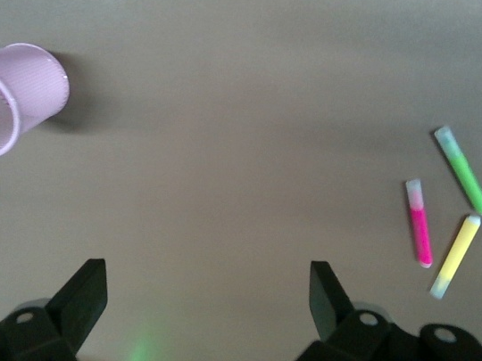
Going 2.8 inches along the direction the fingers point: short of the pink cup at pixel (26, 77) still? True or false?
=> true
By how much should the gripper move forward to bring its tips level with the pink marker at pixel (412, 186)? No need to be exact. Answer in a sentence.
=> The fingertips would draw level with the pink marker at pixel (412, 186) after a forward move of 24 centimeters.
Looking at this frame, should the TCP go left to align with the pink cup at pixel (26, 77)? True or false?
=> true
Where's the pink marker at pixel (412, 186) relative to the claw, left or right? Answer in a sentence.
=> Aligning the TCP with the pink marker at pixel (412, 186) requires a shift to the right.
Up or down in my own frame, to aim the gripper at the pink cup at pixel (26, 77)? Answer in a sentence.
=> In the gripper's frame, the vertical direction toward the pink cup at pixel (26, 77) is up.
